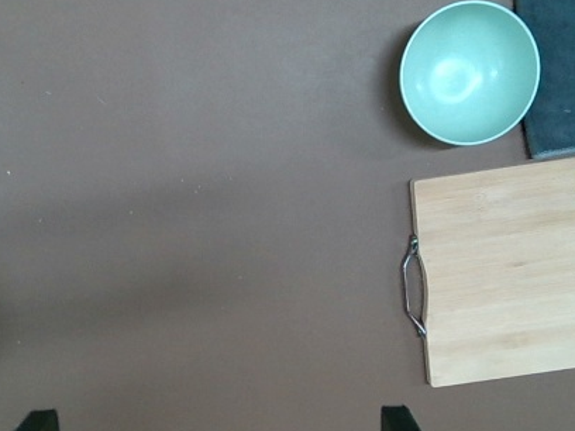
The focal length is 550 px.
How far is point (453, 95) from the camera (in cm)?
55.9
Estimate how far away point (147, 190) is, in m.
0.58
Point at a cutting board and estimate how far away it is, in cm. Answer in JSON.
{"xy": [532, 268], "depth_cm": 58.9}
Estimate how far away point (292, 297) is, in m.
0.60
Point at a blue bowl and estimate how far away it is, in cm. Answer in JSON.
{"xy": [470, 71], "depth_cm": 55.4}
